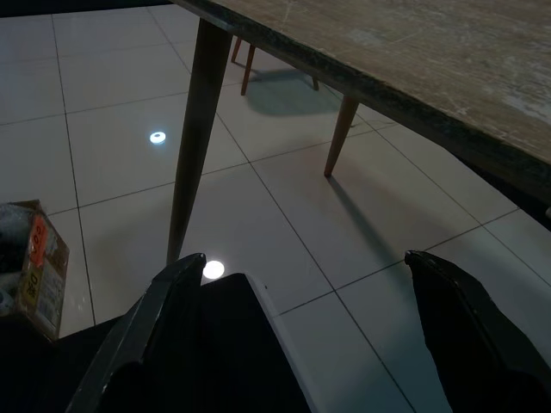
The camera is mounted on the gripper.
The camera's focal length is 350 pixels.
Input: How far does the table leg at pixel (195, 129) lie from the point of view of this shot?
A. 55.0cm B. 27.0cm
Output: A
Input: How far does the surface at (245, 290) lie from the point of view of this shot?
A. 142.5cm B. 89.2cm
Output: B
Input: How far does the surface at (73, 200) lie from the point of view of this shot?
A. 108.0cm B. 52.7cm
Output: A
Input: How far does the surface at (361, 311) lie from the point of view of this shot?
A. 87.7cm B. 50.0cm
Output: A
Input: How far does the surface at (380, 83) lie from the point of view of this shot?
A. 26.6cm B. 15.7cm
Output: B
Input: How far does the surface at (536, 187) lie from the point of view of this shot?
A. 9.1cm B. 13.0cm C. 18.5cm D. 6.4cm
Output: B
